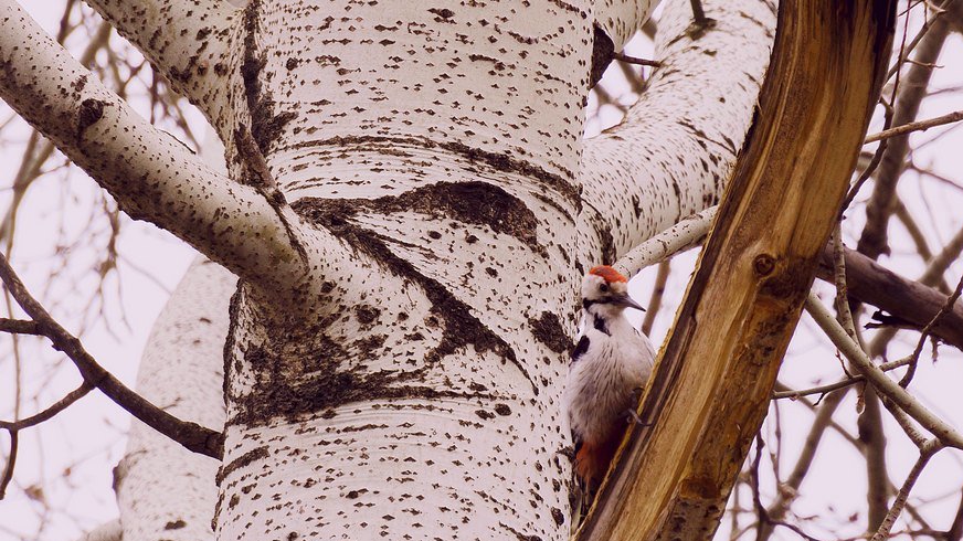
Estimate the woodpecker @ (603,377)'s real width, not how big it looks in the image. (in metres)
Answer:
My estimate is 0.065 metres.
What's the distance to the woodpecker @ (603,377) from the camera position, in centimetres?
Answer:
Roughly 152.7 centimetres.
